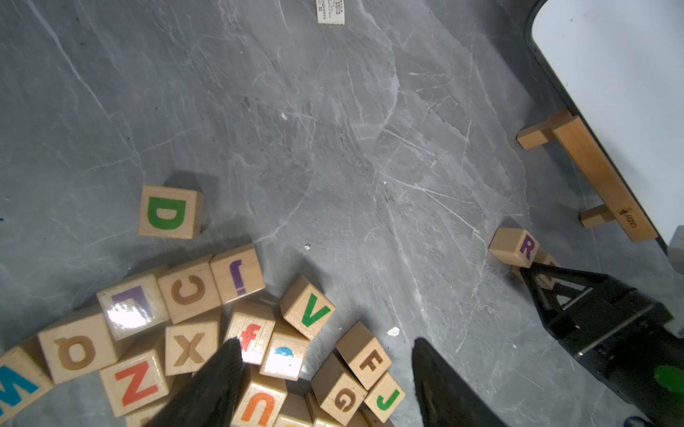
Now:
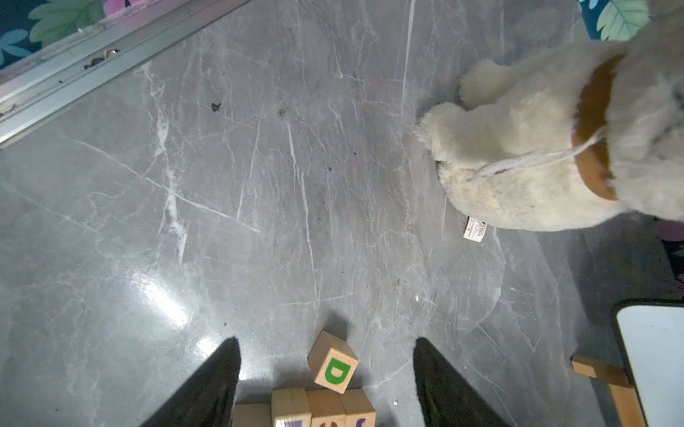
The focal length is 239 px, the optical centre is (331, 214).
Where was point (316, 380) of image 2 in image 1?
[142, 231]
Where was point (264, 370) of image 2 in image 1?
[97, 260]
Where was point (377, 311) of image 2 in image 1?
[232, 146]
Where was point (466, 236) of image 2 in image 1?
[322, 20]
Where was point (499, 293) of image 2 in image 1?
[398, 83]
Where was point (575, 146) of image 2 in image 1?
out of view
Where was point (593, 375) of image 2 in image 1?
[544, 139]
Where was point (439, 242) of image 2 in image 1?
[286, 36]
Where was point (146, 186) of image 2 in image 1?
out of view
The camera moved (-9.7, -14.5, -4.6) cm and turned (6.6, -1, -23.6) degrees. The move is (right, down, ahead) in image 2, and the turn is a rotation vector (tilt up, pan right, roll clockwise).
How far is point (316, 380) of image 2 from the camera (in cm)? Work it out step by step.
Match in image 1: (142, 231)
Lens distortion: small, but non-square pixels can throw off triangulation
Depth ≈ 19.1 cm
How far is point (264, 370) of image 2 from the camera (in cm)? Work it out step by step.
Match in image 1: (97, 260)
Lens distortion: small, but non-square pixels can throw off triangulation
Depth ≈ 20.7 cm
